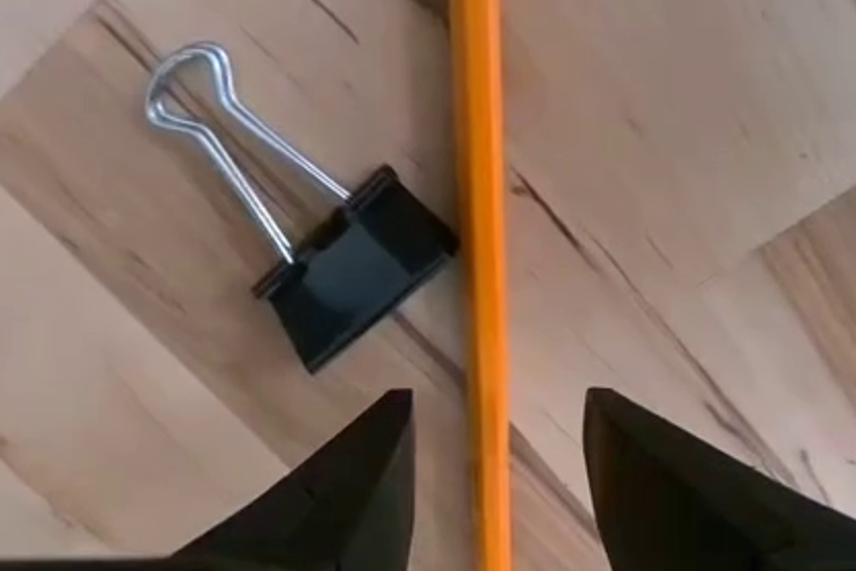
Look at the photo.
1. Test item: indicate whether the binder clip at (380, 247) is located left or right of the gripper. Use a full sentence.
In this image, the binder clip at (380, 247) sits on the gripper's left.
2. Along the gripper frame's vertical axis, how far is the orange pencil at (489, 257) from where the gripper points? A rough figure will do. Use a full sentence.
The up/down move of the end effector in its own frame that lines it up with the orange pencil at (489, 257) is 2 cm up.
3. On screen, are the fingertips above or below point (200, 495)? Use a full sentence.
In the camera image, the fingertips are above point (200, 495).
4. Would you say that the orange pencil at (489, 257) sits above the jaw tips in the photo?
Yes.
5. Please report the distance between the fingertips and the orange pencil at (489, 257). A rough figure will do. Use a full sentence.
Measured from the fingertips, the orange pencil at (489, 257) is 3 cm away.
